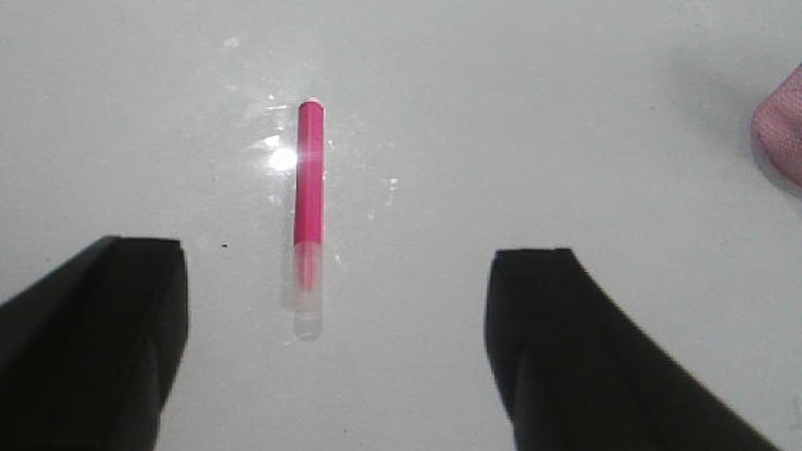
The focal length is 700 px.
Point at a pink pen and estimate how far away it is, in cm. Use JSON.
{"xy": [310, 148], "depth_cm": 41.9}
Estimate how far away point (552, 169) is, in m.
0.426
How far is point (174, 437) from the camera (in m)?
0.342
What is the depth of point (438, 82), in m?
0.459
